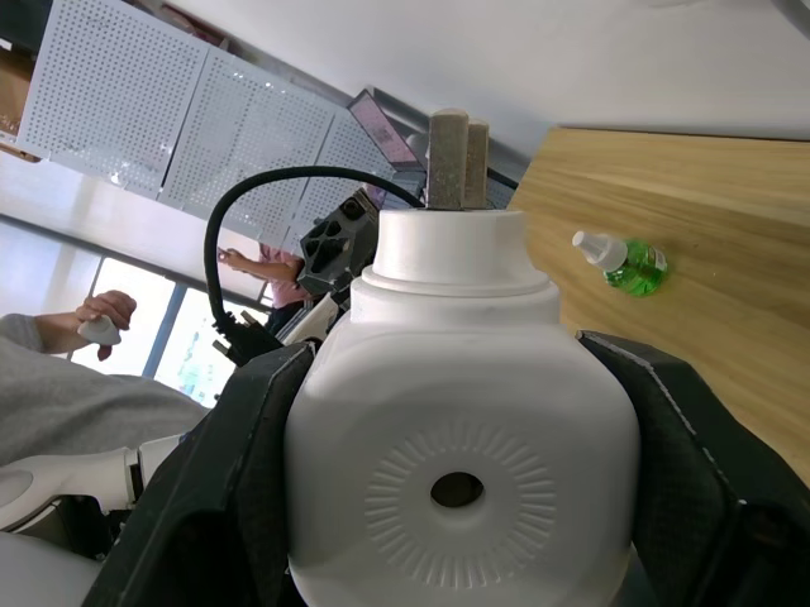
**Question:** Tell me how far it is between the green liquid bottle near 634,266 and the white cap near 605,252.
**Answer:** ~3.1 cm

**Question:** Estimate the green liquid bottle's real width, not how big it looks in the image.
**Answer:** ~3.9 cm

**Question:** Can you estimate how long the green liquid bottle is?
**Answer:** ~8.3 cm

